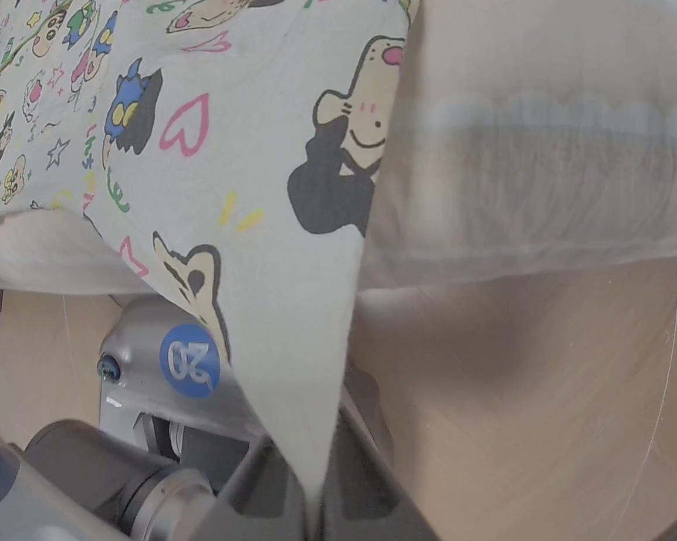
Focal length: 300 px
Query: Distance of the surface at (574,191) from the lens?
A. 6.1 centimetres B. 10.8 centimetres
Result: B
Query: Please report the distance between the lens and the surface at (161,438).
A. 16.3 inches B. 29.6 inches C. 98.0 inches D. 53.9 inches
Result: A
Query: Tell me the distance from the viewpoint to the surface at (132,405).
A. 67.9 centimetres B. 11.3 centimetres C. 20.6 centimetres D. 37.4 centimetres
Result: D
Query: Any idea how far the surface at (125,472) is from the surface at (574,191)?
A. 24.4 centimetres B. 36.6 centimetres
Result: B
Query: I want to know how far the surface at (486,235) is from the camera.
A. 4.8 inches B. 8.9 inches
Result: A
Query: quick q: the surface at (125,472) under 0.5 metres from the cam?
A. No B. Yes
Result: B
